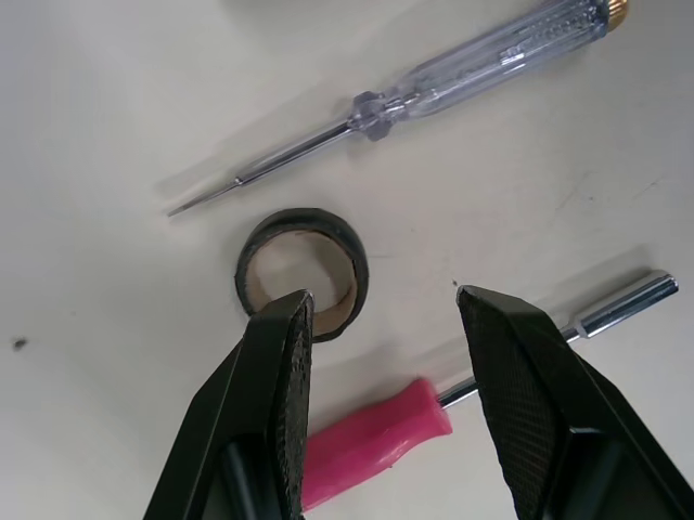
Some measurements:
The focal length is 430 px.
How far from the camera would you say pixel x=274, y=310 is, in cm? Pixel x=274, y=310 is at a depth of 8.2 centimetres.
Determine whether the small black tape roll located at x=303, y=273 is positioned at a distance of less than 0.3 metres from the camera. yes
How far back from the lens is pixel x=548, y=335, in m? The estimated depth of pixel x=548, y=335 from the camera is 0.072 metres.
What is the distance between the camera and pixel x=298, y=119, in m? From where the picture was taken, pixel x=298, y=119 is about 0.114 metres away.
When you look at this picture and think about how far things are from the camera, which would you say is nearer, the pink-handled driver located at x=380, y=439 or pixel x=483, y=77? Looking at the pink-handled driver located at x=380, y=439 and pixel x=483, y=77, what sits nearer the lens is pixel x=483, y=77.
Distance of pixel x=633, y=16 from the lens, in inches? Measured from the camera, pixel x=633, y=16 is 4.1 inches away.
